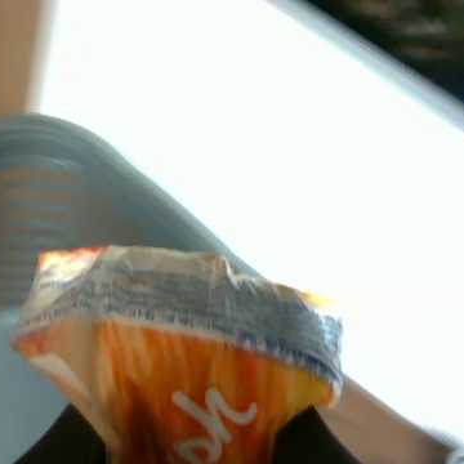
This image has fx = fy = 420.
The left/right displacement of the orange packet @ x=187, y=349 relative to the tool tip is 3 mm right.
Seen from the wrist camera, the orange packet @ x=187, y=349 sits off the gripper axis vertically, at 27 mm up.
